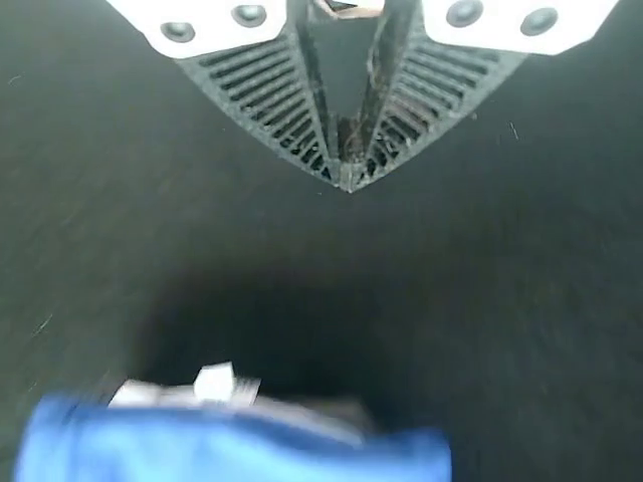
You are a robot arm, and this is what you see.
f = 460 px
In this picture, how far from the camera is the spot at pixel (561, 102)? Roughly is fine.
9 inches
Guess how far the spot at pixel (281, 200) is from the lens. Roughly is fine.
9 inches
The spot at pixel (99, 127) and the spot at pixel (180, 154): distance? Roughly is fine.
2 inches
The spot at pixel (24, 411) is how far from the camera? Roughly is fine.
11 inches
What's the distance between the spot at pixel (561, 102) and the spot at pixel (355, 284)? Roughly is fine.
5 inches
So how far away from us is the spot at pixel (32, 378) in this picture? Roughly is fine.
11 inches
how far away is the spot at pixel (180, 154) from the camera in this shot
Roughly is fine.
9 inches
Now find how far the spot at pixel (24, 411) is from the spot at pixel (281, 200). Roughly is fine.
8 inches
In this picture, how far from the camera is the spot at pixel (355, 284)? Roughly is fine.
10 inches
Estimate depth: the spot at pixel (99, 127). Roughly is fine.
9 inches
